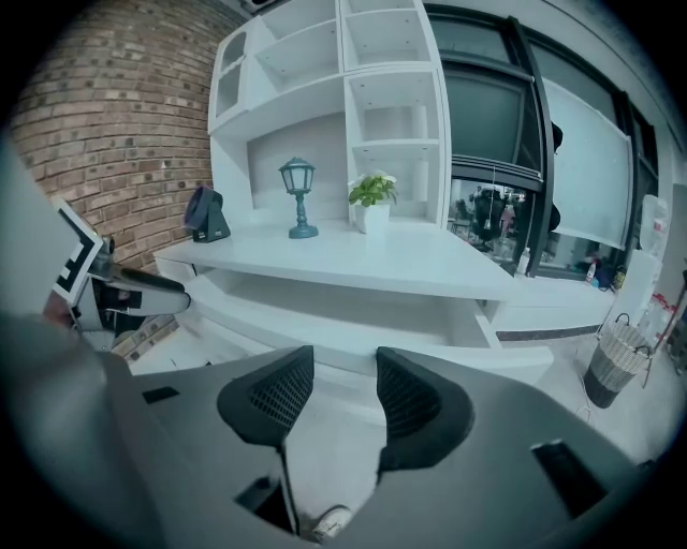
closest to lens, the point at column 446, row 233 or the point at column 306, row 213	The point at column 446, row 233.
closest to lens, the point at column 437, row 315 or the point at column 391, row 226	The point at column 437, row 315.
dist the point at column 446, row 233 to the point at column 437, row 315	22.7cm.
